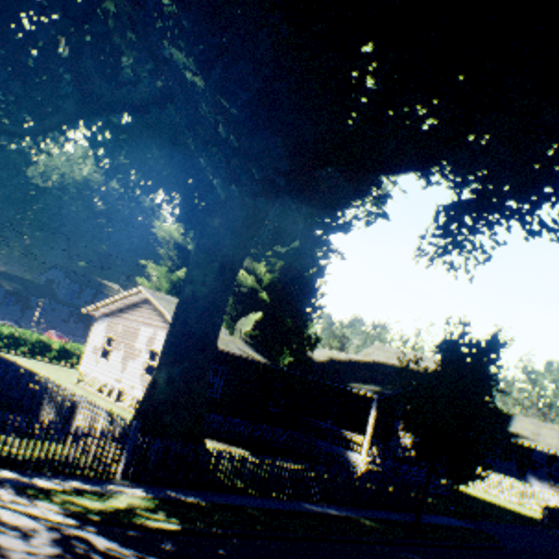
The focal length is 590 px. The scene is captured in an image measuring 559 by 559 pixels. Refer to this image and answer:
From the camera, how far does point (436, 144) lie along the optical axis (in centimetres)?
1930

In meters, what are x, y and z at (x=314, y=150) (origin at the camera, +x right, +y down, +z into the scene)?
(1.15, -4.56, 20.25)

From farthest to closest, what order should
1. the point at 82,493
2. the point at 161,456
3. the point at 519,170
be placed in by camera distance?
1. the point at 519,170
2. the point at 161,456
3. the point at 82,493

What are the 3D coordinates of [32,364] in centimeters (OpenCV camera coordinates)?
(-1759, 583, 4110)

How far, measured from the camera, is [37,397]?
68.5ft

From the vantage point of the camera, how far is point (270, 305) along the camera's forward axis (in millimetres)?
36623

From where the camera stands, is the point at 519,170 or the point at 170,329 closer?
the point at 170,329

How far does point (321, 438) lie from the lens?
38.9m

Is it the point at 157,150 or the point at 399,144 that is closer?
the point at 399,144

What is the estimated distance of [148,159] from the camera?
2274 centimetres

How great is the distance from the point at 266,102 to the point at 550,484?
47.9m

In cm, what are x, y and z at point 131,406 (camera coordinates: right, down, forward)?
(-823, 682, 3265)

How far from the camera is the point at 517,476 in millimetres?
53030

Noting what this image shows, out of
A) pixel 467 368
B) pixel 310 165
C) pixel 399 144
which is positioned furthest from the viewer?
pixel 467 368

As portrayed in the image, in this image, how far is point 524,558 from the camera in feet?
80.2

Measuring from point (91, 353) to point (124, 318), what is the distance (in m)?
3.68

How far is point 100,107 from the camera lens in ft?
51.5

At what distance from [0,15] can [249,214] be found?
9749 millimetres

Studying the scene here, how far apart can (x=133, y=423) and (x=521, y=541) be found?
1999 centimetres

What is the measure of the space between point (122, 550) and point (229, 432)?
73.3 ft

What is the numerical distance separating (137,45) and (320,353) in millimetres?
31263

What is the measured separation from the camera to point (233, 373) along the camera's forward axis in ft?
109

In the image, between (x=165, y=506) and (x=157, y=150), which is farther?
(x=157, y=150)
